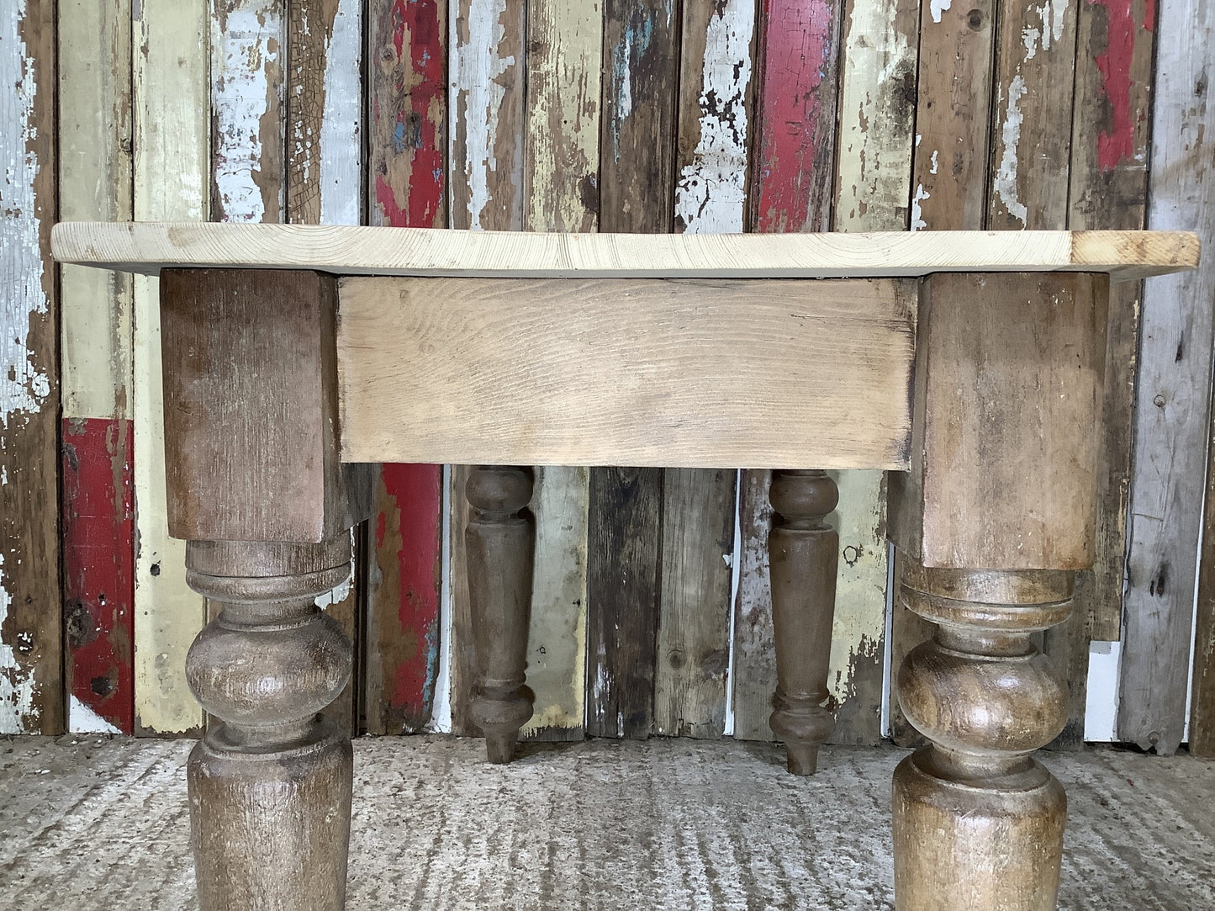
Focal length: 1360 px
How far is the turned wooden leg seen at [270, 728] located from the spot at pixel [552, 252] in cm? A rough figure will do. Use a full sentence.
Answer:
Going straight from the turned wooden leg seen at [270, 728] to the spot at pixel [552, 252] covers 40 centimeters.
please estimate depth for the turned wooden leg seen at [270, 728]
Report lengths in cm. A rough figure will do. Use a full sentence.
Answer:
The distance from the camera to the turned wooden leg seen at [270, 728] is 99 centimeters.
depth from camera for the spot at pixel [273, 579]
Report lengths in cm. A rough figure will do. Use a full sentence.
Answer:
Seen from the camera, the spot at pixel [273, 579] lies at a depth of 98 centimeters.
What's the length of the vector from the spot at pixel [261, 692] to the spot at pixel [273, 579] in cm? A rough figure will do. Use a full sentence.
Answer:
Taking depth into account, the spot at pixel [261, 692] and the spot at pixel [273, 579] are 8 centimeters apart.
